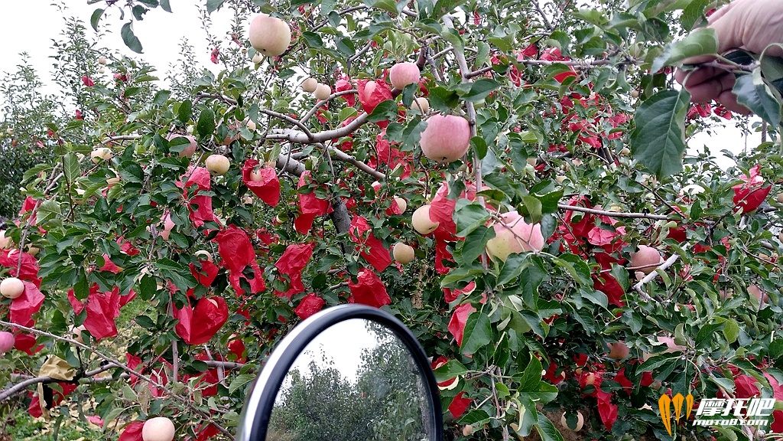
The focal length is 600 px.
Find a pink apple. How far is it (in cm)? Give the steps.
Location: (514, 236)
Edge pixels: (487, 243), (540, 230)
Apparent span = √((540 − 487)² + (243 − 230)²) = 55 px
Real span ≈ 6.8 cm
Distance from the camera = focal length × real span / apparent span = 600 × 6.8 / 55 = 74.2 cm
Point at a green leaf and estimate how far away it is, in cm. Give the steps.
Location: (661, 132)
Edge pixels: (655, 175), (667, 90)
Apparent span = √((667 − 655)² + (175 − 90)²) = 86 px
Real span ≈ 8.7 cm
Distance from the camera = focal length × real span / apparent span = 600 × 8.7 / 86 = 60.7 cm
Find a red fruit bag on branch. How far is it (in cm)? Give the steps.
Location: (238, 258)
Edge pixels: (225, 229), (255, 292)
Apparent span = √((255 − 225)² + (292 − 229)²) = 70 px
Real span ≈ 13.6 cm
Distance from the camera = focal length × real span / apparent span = 600 × 13.6 / 70 = 116.6 cm
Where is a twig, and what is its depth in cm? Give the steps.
Location: (613, 213)
Edge pixels: (557, 207), (674, 219)
Apparent span = √((674 − 557)² + (219 − 207)²) = 118 px
Real span ≈ 22.9 cm
Distance from the camera = focal length × real span / apparent span = 600 × 22.9 / 118 = 116.4 cm
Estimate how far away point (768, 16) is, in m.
0.69
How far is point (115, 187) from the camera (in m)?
1.10
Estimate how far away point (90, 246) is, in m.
1.05
